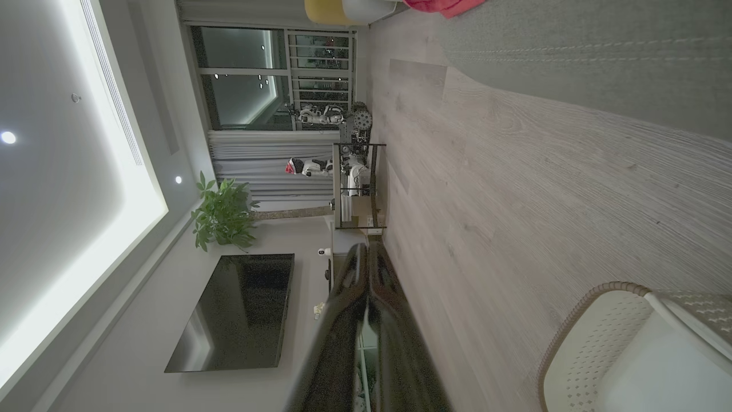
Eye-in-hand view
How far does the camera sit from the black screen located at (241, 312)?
approx. 8.2 feet

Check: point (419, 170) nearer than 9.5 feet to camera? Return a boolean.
true

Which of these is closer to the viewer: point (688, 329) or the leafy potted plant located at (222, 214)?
point (688, 329)

